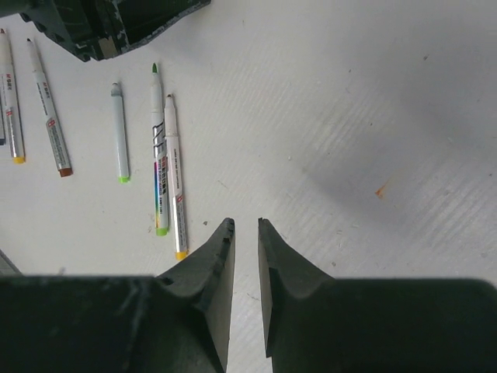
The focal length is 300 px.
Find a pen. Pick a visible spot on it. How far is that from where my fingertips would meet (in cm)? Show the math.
Where the fingertips would meet: at (246, 224), depth ~ 14.9 cm
Pen: at (52, 123), depth ~ 28.5 cm
Ahead = object depth - fingertip depth = 28.5 - 14.9 = 13.6 cm
Right of the fingertips ~ -18.6 cm
Down from the fingertips ~ -7.9 cm
Straight-line distance = sqrt(ahead**2 + right**2 + down**2) = sqrt(13.6**2 + (-18.6)**2 + (-7.9)**2) = 24.4 cm
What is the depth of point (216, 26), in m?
0.20
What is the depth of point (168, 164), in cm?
23.5
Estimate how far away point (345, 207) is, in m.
0.19
